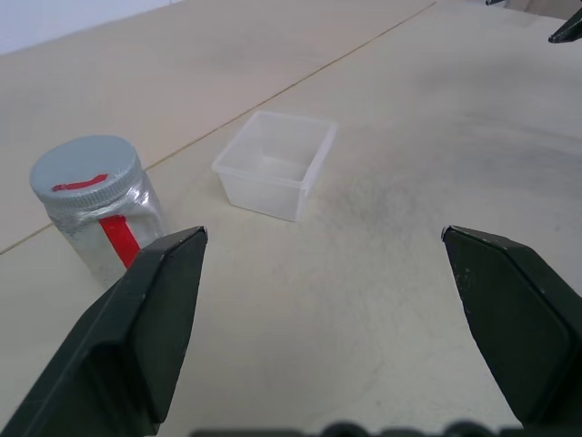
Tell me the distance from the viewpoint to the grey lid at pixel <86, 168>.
0.172 meters

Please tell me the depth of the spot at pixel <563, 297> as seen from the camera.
0.064 meters

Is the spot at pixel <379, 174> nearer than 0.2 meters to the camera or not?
no

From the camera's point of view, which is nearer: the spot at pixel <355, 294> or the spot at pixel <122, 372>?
the spot at pixel <122, 372>

